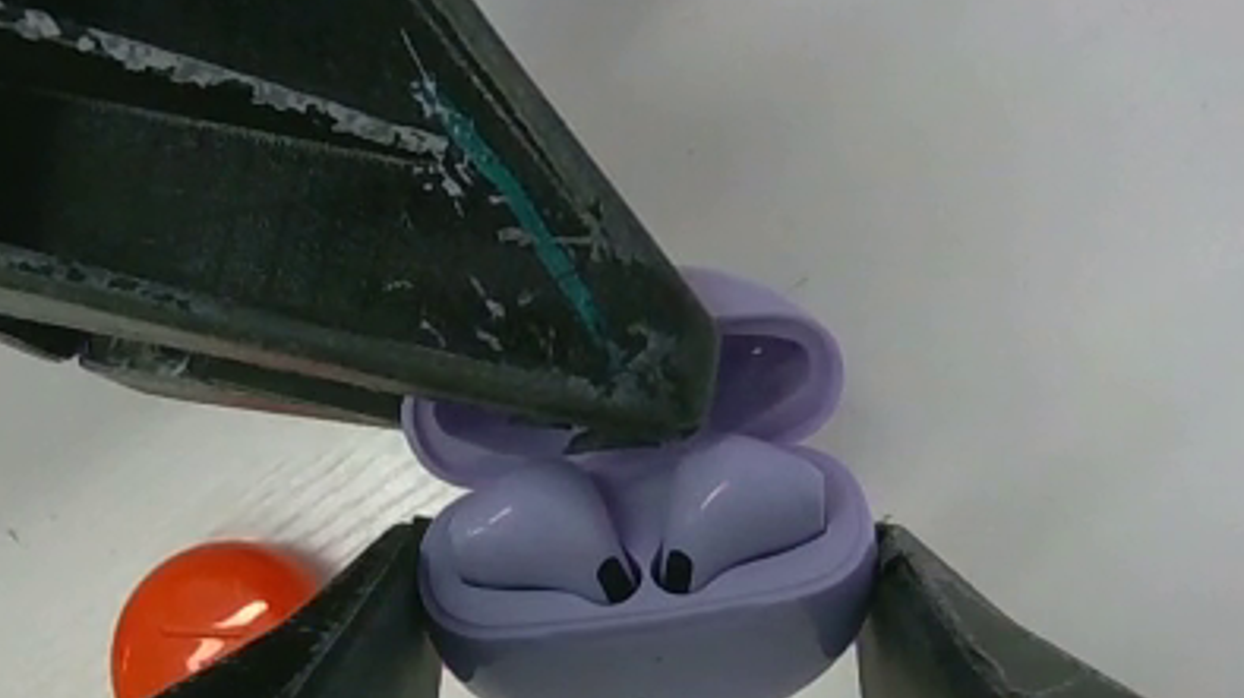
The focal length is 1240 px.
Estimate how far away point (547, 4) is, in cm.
28.4
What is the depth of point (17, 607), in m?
0.280
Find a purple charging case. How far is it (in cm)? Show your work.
Position in the image: (664, 652)
Opposite edges: (422, 554), (846, 469)
Apparent size = √((846 - 422)² + (554 - 469)²) = 432 px
Real size ≈ 4.5 cm
Distance from the camera = focal length × real size / apparent size = 1240 × 4.5 / 432 = 12.9 cm
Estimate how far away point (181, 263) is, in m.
0.116
